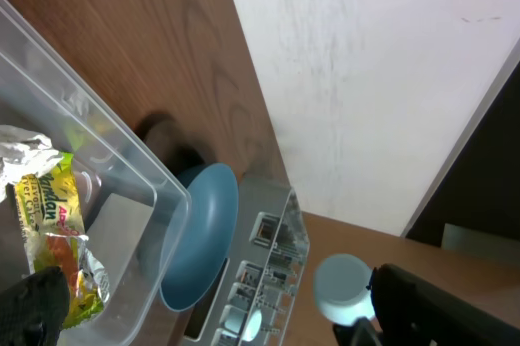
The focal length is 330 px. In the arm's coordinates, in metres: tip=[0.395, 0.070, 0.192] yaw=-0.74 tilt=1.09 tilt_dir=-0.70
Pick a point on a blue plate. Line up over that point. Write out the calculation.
Blue plate: pixel (216, 210)
Where the gripper would land: left of the image
Error right in the image: about 0.329 m
Error up in the image: about -0.205 m
Image right, in the arm's axes = (cos(yaw), sin(yaw)) = (cos(-0.74), sin(-0.74)) = (0.738, -0.674)
Image up, in the arm's axes = (-sin(yaw), cos(yaw)) = (0.674, 0.738)
Move = error right * image right + error up * image up = 0.329 * (0.738, -0.674) + (-0.205) * (0.674, 0.738) = (0.105, -0.373) m
Goal = tip + move = (0.395, 0.070) + (0.105, -0.373) = (0.500, -0.303) m
Distance to move = sqrt(0.105^2 + (-0.373)^2) = 0.387 m
Lined up to begin with (within 0.02 m)? 0.387 >= 0.02, so no
